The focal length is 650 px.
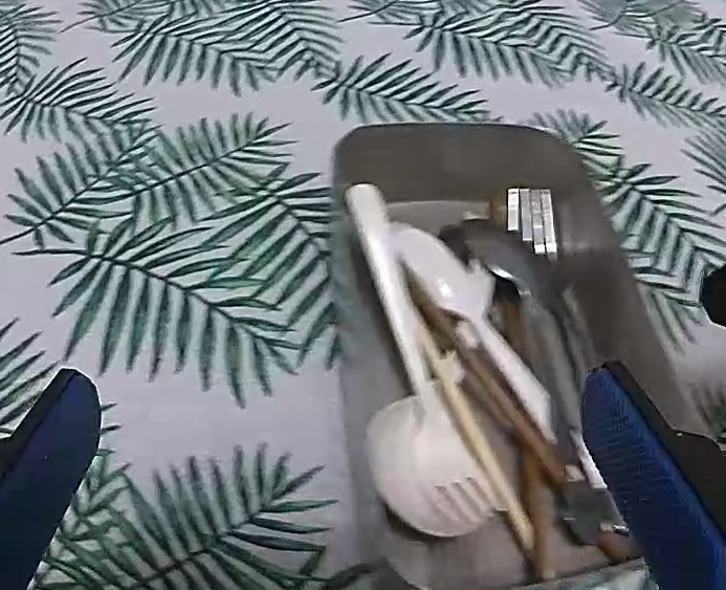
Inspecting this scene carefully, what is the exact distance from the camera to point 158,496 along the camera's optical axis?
23.9 cm

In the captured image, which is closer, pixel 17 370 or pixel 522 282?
pixel 17 370

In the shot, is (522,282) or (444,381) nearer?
(444,381)

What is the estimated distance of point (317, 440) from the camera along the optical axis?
0.855 feet

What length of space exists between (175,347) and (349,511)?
105mm

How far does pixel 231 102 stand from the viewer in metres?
0.378

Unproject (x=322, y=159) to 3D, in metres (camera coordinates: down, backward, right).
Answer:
(-0.076, -0.356, -0.023)

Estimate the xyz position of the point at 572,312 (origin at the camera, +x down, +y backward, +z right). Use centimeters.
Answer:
(1.1, -30.8, 10.3)

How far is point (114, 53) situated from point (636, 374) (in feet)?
1.243

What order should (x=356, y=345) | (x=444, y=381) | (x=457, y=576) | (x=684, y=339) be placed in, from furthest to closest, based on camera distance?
(x=684, y=339) → (x=356, y=345) → (x=444, y=381) → (x=457, y=576)

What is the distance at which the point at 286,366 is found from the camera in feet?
0.917

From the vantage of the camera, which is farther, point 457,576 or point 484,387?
point 484,387

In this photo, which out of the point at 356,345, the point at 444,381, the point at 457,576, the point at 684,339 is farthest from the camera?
the point at 684,339

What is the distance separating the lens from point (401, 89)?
1.317 ft

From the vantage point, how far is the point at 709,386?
0.952ft

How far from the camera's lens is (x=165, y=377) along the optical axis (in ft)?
0.884

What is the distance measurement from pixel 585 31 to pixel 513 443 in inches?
14.62

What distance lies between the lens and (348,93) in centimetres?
39.3

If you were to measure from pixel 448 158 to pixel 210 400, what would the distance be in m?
0.164

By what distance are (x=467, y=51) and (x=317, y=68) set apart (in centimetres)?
11.3

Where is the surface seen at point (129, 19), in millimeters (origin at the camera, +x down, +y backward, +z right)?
(-201, -426, -175)

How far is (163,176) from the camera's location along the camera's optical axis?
337 millimetres

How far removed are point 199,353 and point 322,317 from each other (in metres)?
0.058
